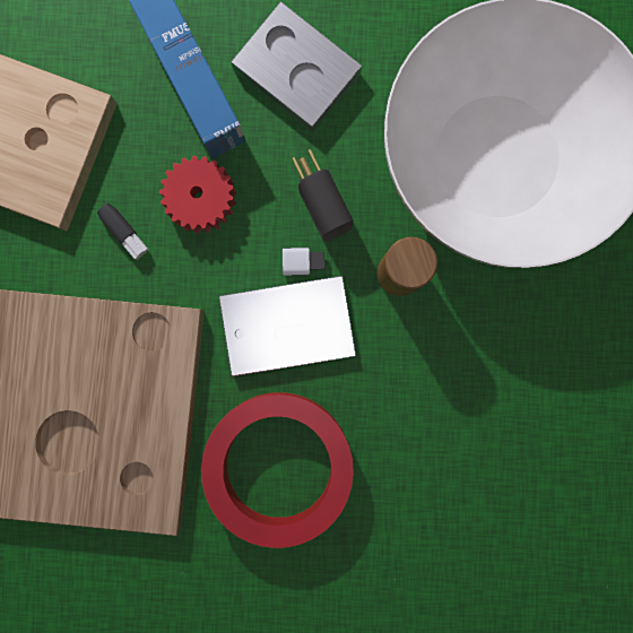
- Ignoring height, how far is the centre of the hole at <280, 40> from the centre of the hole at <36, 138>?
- 19.1 cm
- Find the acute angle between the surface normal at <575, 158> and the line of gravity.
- 35°
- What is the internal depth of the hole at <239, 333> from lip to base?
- 0.7 cm
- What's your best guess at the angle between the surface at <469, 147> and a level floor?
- 0°
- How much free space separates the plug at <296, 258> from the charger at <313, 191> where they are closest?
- 0.8 cm
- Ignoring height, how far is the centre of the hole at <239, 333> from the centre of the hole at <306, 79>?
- 19.1 cm
